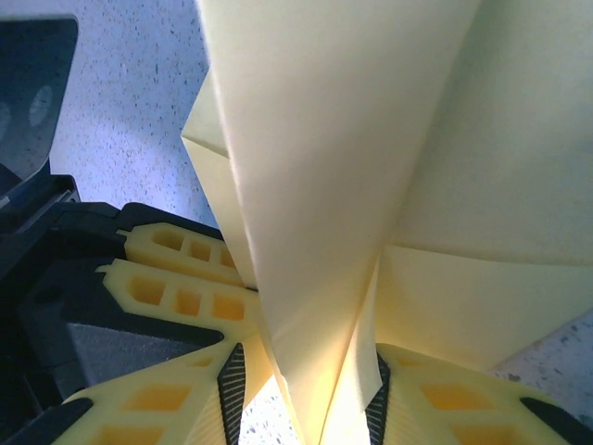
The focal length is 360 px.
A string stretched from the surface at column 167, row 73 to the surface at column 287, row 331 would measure 16.3 centimetres.
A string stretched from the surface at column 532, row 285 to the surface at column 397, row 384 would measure 3.7 centimetres.
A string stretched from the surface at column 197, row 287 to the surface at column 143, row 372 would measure 3.5 centimetres.
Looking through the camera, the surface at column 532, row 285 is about 7.7 centimetres away.
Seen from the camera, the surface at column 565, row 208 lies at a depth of 7.1 centimetres.
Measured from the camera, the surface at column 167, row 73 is 19.8 centimetres away.
